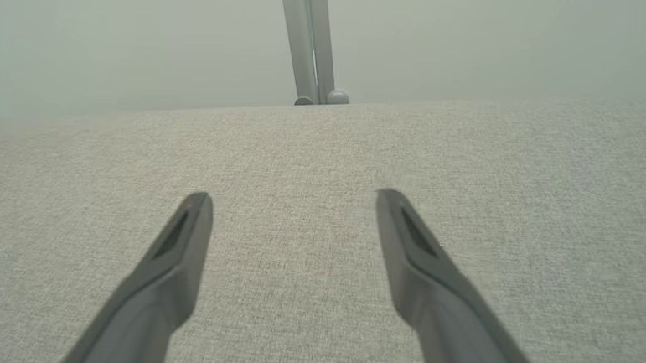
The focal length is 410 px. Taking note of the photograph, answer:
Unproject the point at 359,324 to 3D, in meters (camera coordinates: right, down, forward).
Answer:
(0.018, 0.070, 0.208)

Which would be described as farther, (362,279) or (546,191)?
(546,191)

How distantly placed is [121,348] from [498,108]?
0.392m

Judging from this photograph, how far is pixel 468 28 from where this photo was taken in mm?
673

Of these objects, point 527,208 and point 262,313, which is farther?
point 527,208

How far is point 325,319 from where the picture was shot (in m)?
0.212

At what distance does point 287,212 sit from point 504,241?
13.1 cm

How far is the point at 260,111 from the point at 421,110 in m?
0.164

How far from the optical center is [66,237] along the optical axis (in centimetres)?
28.0

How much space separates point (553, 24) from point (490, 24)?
0.089 m

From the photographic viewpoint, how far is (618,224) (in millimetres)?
252

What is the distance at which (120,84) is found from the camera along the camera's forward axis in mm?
809

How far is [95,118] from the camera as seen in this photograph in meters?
0.489

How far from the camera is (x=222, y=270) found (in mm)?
242

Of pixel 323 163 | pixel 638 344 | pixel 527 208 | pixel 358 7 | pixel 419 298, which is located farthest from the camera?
pixel 358 7

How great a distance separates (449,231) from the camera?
0.835 ft

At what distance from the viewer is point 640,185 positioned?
0.279m

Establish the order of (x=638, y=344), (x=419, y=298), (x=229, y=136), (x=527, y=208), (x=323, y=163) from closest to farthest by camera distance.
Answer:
(x=419, y=298), (x=638, y=344), (x=527, y=208), (x=323, y=163), (x=229, y=136)

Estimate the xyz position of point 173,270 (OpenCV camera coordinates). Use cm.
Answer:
(-2.9, 1.8, 7.9)

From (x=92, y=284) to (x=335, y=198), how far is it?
165mm

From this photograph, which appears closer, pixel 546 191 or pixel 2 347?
pixel 2 347

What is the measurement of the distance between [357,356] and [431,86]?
61.7cm

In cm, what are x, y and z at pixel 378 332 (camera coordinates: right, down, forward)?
(2.6, 7.2, 20.5)
